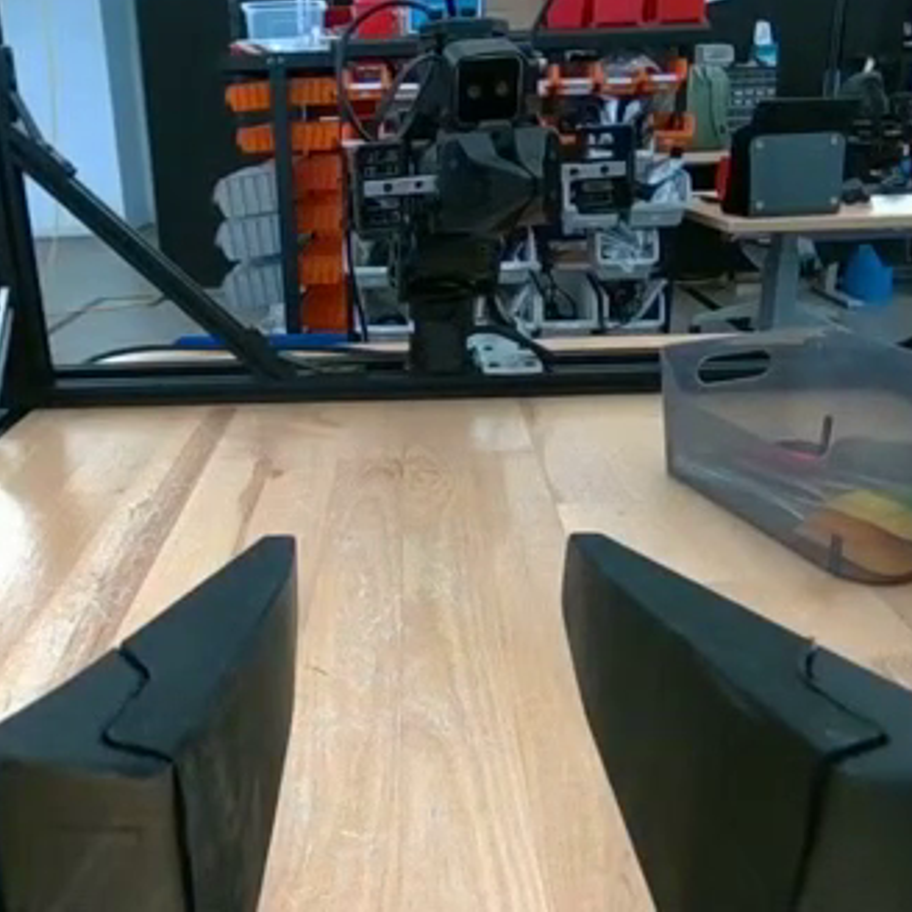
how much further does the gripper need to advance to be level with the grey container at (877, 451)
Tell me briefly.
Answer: 30.4 centimeters in the pointing direction.
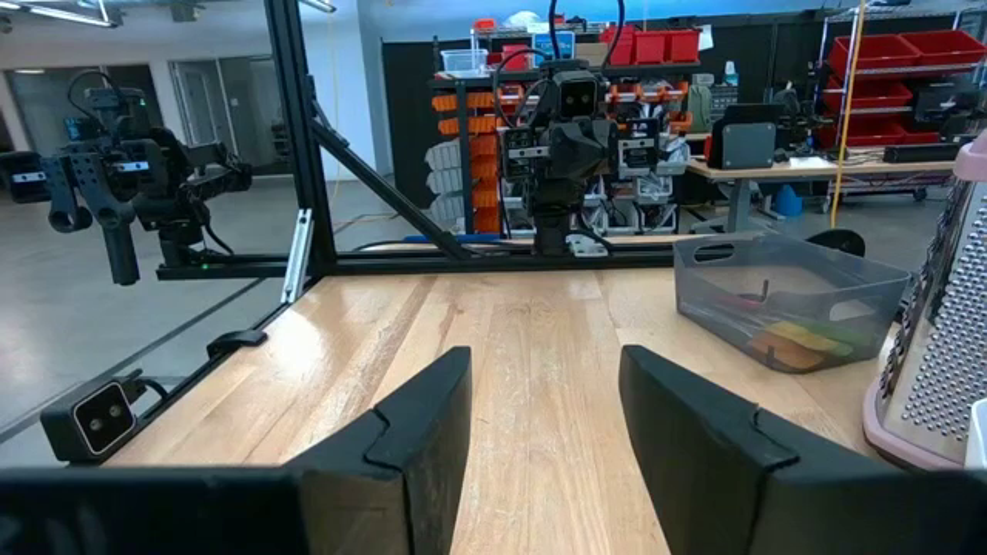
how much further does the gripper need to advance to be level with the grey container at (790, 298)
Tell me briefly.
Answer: 30.7 centimeters in the pointing direction.
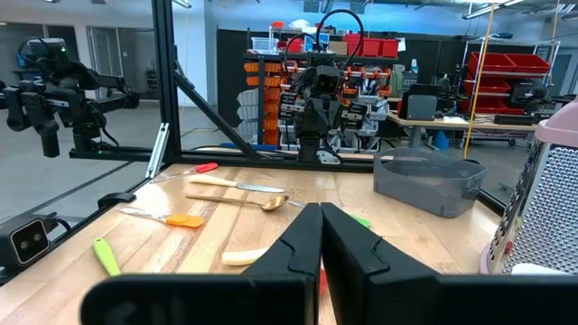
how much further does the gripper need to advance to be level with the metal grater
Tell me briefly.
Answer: 16.7 centimeters in the pointing direction.
